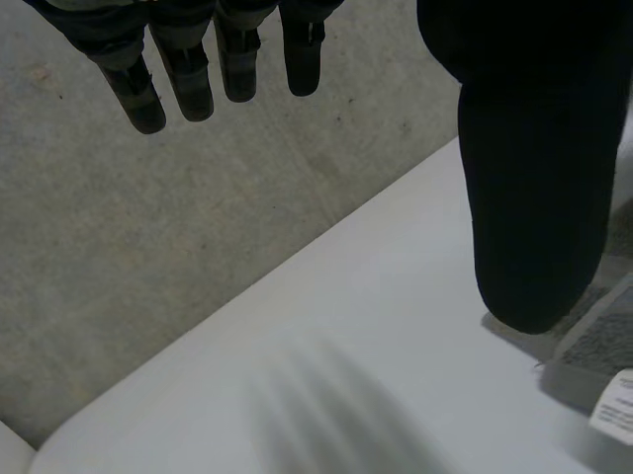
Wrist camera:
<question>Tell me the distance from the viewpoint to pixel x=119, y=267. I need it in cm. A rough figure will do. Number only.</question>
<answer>57</answer>
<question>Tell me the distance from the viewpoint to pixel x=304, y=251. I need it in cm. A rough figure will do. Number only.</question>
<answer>67</answer>
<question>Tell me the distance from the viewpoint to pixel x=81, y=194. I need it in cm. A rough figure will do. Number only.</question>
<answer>54</answer>
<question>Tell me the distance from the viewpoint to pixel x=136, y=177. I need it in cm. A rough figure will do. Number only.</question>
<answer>56</answer>
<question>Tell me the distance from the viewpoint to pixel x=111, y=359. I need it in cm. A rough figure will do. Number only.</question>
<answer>58</answer>
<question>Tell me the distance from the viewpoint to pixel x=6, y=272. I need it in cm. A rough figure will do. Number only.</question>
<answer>52</answer>
